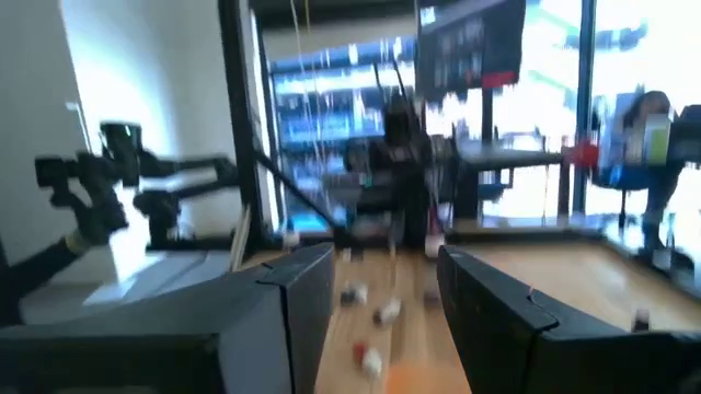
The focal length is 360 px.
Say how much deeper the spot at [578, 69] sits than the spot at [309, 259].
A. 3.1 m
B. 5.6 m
A
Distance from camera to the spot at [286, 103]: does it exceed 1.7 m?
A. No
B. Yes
B
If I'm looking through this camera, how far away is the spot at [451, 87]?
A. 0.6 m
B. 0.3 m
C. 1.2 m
C
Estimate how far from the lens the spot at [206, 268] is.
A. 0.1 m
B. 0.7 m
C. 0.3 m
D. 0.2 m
B
